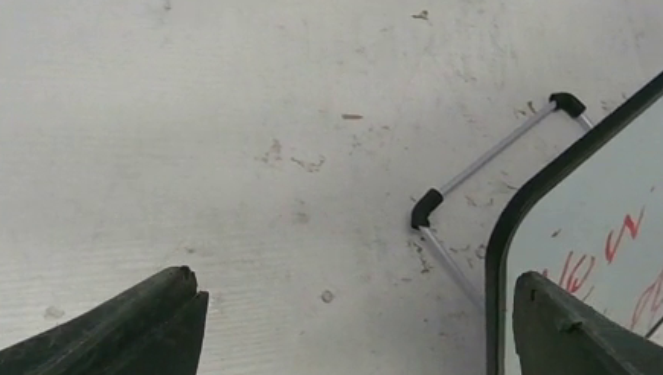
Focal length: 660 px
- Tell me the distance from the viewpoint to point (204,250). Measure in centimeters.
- Roughly 35.2 cm from the viewpoint.
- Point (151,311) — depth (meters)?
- Looks like 0.118 m.
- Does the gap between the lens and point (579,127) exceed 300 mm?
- yes
